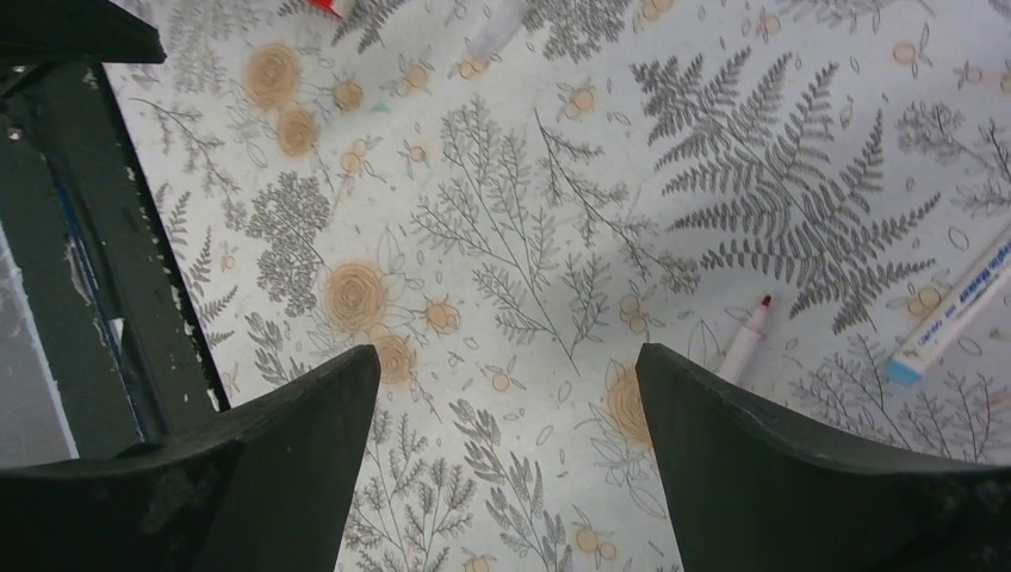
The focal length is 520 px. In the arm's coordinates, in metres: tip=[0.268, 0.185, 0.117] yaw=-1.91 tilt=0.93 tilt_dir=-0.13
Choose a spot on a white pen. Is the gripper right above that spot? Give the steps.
White pen: pixel (749, 334)
Where the gripper would land: (571, 334)
Offset right in the picture ~ 0.083 m
Offset up in the picture ~ 0.000 m
Picture right, in the arm's axes = (cos(yaw), sin(yaw)) = (cos(-1.91), sin(-1.91)) = (-0.333, -0.943)
Picture up, in the arm's axes = (-sin(yaw), cos(yaw)) = (0.943, -0.333)
Move = offset right * picture right + offset up * picture up = 0.083 * (-0.333, -0.943) + 0.000 * (0.943, -0.333) = (-0.028, -0.078) m
New position = tip + move = (0.268, 0.185) + (-0.028, -0.078) = (0.240, 0.107) m
Distance to move = sqrt((-0.028)**2 + (-0.078)**2) = 0.083 m
Lined up (within 0.02 m)? 0.083 >= 0.02, so no
